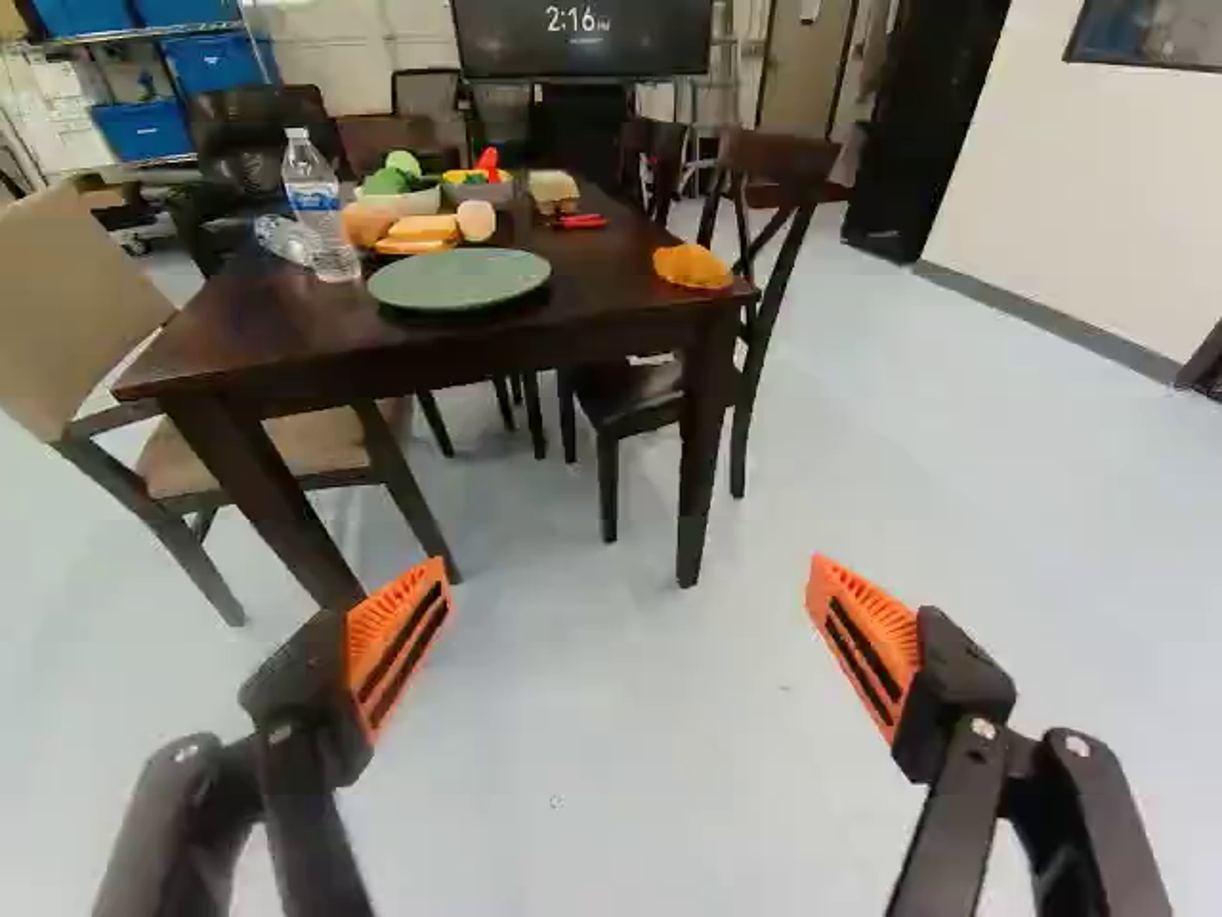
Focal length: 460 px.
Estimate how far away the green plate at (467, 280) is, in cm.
61.8
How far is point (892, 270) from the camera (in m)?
2.92
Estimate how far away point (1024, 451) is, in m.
1.51
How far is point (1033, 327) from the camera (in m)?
2.29
